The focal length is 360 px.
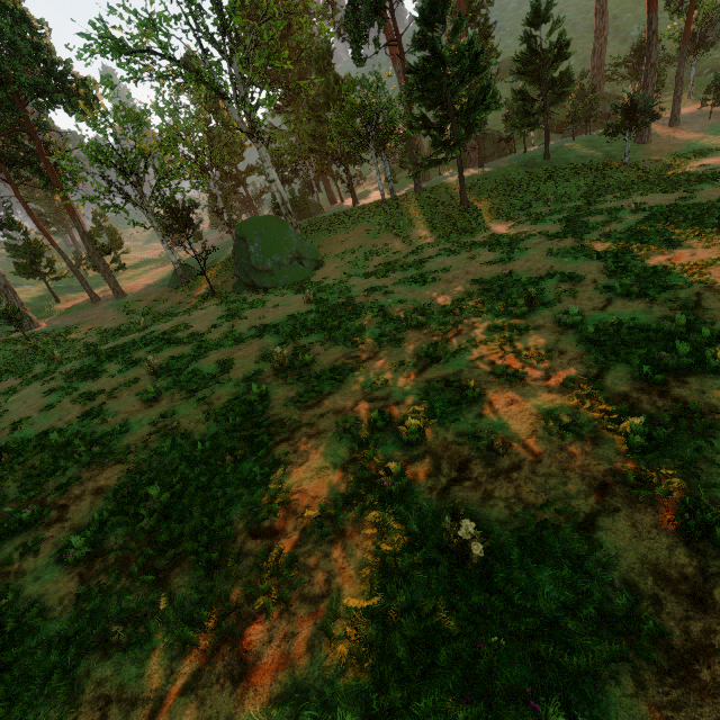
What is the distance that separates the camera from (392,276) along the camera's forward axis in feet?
70.0

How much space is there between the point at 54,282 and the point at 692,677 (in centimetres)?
6553

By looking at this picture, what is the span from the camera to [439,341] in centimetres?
1197

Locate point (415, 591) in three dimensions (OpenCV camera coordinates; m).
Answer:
(0.76, 3.15, 4.91)

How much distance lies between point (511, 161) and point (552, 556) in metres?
40.5

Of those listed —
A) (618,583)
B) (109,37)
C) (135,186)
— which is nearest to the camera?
(618,583)

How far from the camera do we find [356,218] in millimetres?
32625

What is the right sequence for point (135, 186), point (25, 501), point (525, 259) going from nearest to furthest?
point (25, 501) → point (525, 259) → point (135, 186)

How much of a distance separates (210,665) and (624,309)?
42.0ft

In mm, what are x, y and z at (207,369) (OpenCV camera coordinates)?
(-5958, 374, 14070)

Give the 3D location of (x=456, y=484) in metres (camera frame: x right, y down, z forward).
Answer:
(1.69, 2.19, 6.34)

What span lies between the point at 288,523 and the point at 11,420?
47.9 feet

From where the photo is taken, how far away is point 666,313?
9.96 m

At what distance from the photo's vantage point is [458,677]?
3.98m

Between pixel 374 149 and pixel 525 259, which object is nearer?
pixel 525 259

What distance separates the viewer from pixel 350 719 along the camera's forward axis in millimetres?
3854

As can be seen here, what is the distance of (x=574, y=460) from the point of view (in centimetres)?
614

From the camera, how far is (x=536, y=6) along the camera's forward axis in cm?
2778

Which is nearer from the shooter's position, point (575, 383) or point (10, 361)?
point (575, 383)

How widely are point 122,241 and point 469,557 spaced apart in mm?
62642

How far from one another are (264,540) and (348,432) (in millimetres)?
2923

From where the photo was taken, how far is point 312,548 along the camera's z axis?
5922 millimetres
